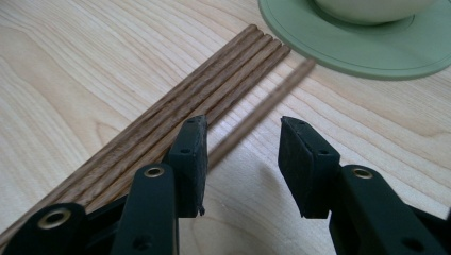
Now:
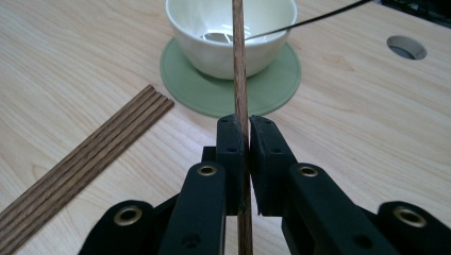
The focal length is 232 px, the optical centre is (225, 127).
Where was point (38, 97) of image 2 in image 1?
[99, 33]
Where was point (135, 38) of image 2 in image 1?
out of view
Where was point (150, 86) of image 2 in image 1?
[254, 26]
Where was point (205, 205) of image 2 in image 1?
on the gripper
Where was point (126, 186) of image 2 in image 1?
[238, 164]
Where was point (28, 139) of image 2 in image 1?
[88, 86]
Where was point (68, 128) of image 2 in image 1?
[142, 74]
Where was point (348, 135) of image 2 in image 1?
out of view
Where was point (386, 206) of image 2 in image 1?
on the gripper
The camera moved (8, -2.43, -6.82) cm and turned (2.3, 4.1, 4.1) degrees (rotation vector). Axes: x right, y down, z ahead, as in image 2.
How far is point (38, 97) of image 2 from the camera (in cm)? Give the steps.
Match in image 1: (99, 33)
Lens distortion: small
With the camera's turn undone = (99, 33) rotated by (-2.3, -4.1, -4.1) degrees = (72, 50)
Shift in y = 50 - 97 = -47 px
Pixels from centre = 50 - 127 = -77 px
Depth = (focal length * move down - pixels from centre * move ahead) / shift = (232 * (-2.43) - (-77) * (-6.82)) / (-47) = (-563.76 - 525.14) / (-47) = -1088.9 / (-47) = 23.2 cm
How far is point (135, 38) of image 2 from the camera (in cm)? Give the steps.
Match in image 1: out of view, so can't triangulate
Depth by eye ≈ 28.6 cm
